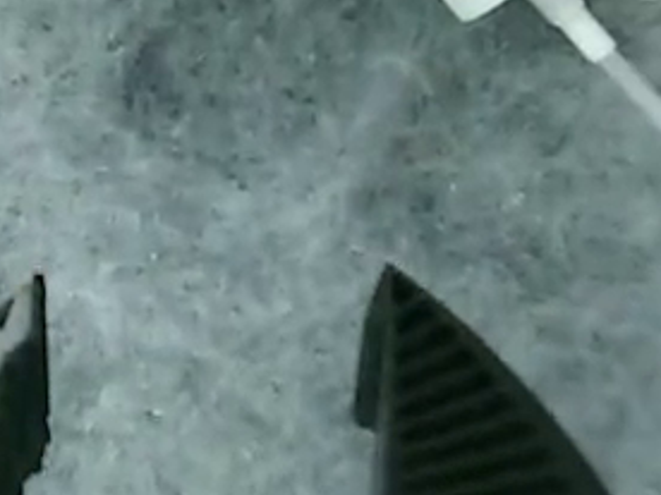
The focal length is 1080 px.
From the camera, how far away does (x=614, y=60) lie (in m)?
0.161

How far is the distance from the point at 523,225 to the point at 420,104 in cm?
2.3

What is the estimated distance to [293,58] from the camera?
15.5 cm

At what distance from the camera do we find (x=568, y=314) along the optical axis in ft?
0.547

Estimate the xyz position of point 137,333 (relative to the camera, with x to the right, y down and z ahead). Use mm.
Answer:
(-29, 13, 160)

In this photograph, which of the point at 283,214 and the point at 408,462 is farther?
the point at 283,214

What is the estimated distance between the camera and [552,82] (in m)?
0.160

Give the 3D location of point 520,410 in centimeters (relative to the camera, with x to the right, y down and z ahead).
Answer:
(1.9, 1.6, 11.2)

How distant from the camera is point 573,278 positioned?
16.6 cm

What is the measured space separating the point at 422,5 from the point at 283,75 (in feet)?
0.072

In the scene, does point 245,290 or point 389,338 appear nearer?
point 389,338

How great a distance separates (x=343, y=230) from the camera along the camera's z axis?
0.161 meters

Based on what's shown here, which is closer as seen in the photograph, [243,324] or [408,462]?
[408,462]

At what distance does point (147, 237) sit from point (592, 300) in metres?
0.066

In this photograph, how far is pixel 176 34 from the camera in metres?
0.153

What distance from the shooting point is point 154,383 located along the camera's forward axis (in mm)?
162

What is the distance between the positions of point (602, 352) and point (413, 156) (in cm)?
4.1

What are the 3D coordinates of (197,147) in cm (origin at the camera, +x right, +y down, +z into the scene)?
(-1.9, -1.5, 15.6)

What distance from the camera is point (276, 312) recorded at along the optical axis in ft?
0.531

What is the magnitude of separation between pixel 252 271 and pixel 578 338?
1.92 inches

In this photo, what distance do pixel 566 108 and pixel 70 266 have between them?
0.075 metres
